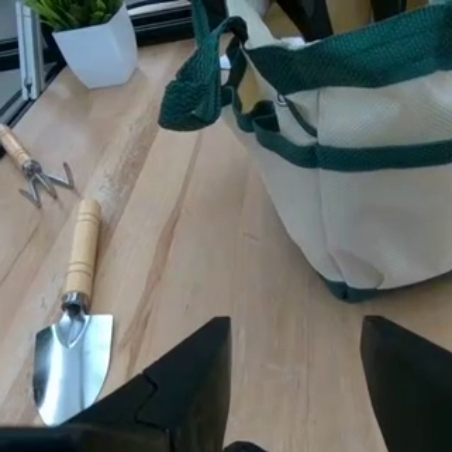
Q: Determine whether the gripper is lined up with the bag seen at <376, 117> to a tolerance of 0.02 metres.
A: nope
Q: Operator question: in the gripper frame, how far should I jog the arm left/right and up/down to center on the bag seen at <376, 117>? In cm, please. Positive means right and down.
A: [3.0, -4.6]
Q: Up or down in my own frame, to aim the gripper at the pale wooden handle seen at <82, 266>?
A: down
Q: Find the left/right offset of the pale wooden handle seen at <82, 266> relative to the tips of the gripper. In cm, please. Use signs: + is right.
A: -11.8
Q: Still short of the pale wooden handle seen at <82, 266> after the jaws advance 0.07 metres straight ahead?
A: yep
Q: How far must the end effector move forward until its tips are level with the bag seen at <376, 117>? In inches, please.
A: 2.4
